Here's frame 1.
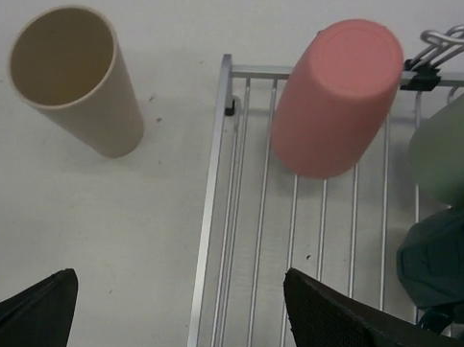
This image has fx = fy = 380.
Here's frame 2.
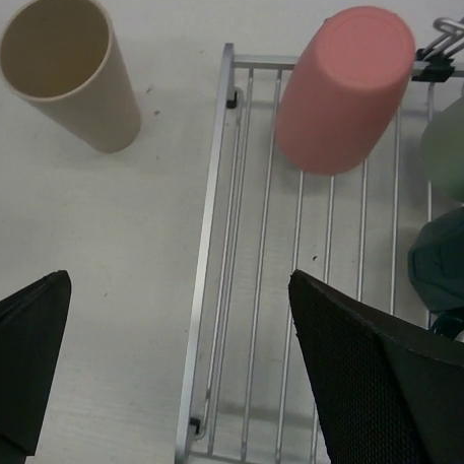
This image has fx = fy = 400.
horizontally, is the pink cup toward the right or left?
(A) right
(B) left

A

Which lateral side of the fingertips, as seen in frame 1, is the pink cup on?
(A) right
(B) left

A

